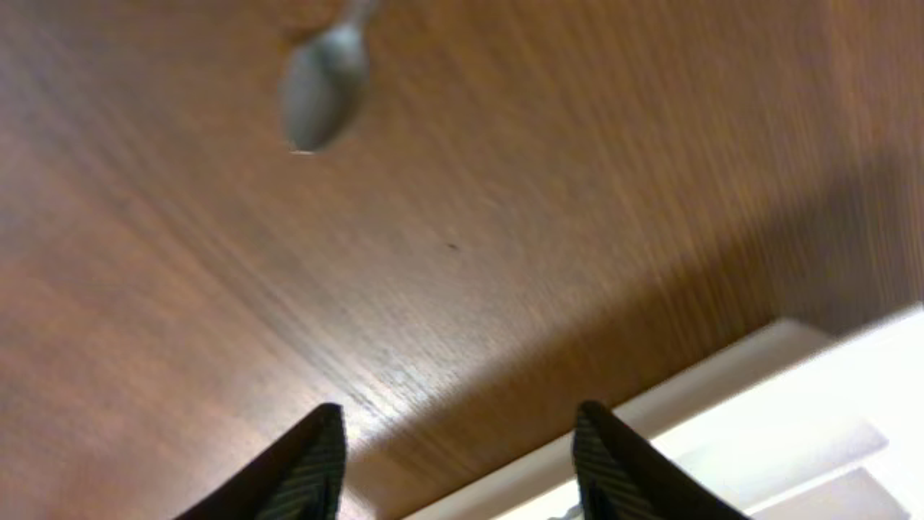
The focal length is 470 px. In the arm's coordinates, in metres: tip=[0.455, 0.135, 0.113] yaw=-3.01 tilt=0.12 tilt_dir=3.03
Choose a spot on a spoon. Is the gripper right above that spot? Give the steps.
Spoon: pixel (325, 80)
Going straight down, the gripper lands at: (429, 209)
Offset right in the picture ≈ -0.037 m
Offset up in the picture ≈ 0.053 m
Picture right, in the arm's axes = (cos(yaw), sin(yaw)) = (cos(-3.01), sin(-3.01)) = (-0.991, -0.131)
Picture up, in the arm's axes = (-sin(yaw), cos(yaw)) = (0.131, -0.991)
Move = offset right * picture right + offset up * picture up = -0.037 * (-0.991, -0.131) + 0.053 * (0.131, -0.991) = (0.044, -0.048) m
Goal = tip + move = (0.455, 0.135) + (0.044, -0.048) = (0.499, 0.087) m
Distance to move = sqrt(0.044^2 + (-0.048)^2) = 0.065 m
Lined up (within 0.02 m)? 0.065 >= 0.02, so no
